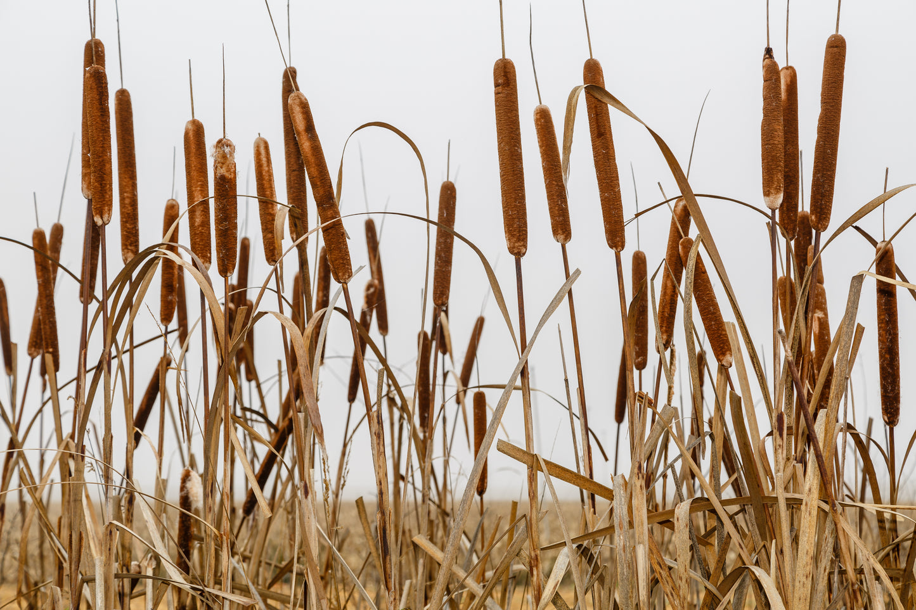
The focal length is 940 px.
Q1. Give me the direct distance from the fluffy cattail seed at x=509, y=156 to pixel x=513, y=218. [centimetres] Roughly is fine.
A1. 5 centimeters

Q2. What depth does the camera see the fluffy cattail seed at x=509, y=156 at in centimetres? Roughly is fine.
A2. 80 centimeters

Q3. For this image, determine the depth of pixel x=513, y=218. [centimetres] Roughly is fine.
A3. 80 centimeters

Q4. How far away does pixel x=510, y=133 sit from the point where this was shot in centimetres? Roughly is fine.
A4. 80 centimeters

